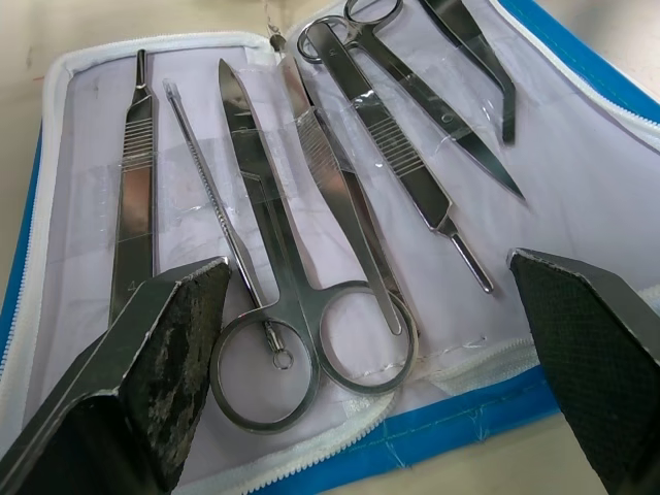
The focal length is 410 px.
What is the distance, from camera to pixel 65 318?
94 millimetres

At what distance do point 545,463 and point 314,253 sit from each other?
66 mm

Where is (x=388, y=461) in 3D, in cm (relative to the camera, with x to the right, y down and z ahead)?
(1.1, 4.4, 8.0)

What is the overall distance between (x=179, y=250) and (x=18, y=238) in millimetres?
48

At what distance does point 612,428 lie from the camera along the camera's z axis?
64 millimetres

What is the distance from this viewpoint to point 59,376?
0.086 m

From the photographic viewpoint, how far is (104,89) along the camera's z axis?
14.8 cm

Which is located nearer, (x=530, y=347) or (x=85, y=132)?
(x=530, y=347)

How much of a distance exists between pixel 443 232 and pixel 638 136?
0.189 feet

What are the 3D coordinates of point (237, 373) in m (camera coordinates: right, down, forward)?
(-0.021, 0.029, 0.088)

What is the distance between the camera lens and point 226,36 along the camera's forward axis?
159mm

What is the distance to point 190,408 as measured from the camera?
76mm

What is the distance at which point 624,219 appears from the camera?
0.097m

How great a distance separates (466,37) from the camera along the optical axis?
14.2 centimetres

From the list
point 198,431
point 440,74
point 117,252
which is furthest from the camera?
point 440,74

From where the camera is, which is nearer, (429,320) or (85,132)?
(429,320)

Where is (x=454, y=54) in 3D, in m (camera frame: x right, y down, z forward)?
(0.042, -0.065, 0.139)

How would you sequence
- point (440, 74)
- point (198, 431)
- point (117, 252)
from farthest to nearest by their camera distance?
point (440, 74)
point (117, 252)
point (198, 431)

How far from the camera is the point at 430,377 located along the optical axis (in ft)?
0.283

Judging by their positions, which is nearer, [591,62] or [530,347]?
[530,347]

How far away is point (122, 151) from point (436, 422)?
11.9 cm

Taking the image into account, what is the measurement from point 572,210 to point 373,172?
5.2 cm

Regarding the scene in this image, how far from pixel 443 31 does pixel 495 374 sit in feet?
0.399
